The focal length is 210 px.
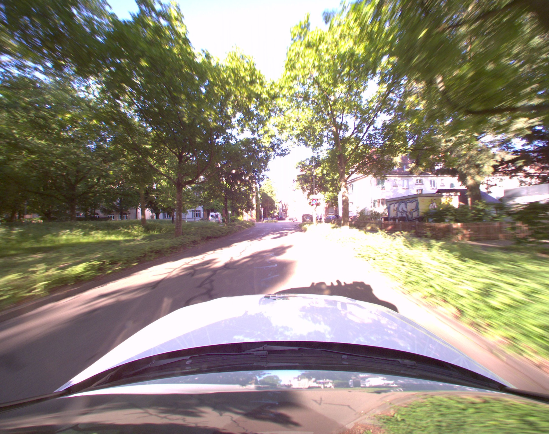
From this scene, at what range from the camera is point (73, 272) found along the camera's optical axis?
495 centimetres

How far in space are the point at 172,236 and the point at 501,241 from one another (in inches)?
619

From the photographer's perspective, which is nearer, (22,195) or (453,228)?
(453,228)

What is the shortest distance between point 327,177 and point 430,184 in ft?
58.4

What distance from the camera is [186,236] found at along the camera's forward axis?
11.0m

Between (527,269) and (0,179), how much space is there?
33.4 metres

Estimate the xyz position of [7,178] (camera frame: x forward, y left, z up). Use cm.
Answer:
(1643, 2163, 291)

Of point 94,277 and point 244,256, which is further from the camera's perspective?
point 244,256

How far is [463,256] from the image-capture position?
4362 mm

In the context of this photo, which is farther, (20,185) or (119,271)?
(20,185)

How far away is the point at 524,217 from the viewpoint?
675 centimetres

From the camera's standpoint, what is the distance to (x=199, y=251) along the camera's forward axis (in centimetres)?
1017

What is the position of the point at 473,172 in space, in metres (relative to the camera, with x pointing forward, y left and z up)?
(12.48, -11.88, 2.59)

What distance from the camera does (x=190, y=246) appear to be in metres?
10.9

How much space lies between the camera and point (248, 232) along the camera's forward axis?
21389 millimetres

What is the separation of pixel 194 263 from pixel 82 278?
296 centimetres

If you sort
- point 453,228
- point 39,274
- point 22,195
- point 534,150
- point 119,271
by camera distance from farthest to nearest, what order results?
point 22,195
point 534,150
point 453,228
point 119,271
point 39,274

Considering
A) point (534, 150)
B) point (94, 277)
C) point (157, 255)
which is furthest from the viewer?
point (534, 150)

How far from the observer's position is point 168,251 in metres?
8.88

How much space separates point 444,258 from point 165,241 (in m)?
9.76

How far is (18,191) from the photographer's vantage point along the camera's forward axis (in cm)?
1745

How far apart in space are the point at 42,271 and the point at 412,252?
857 centimetres

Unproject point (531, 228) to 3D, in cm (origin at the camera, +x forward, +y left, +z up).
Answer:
(658, -813, -39)
